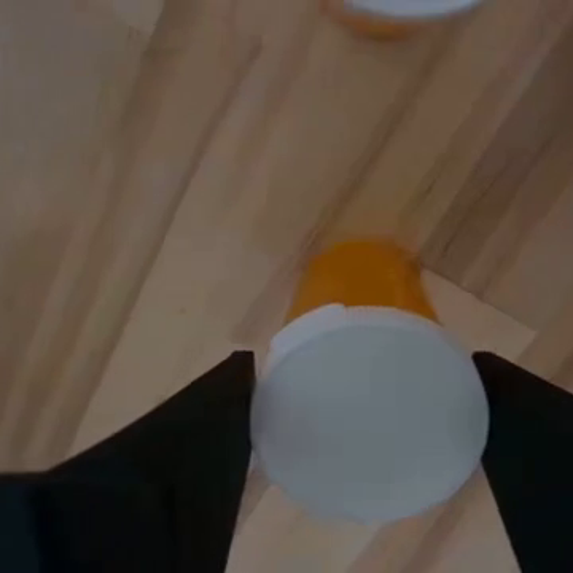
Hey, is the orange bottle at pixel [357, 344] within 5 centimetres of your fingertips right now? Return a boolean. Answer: true
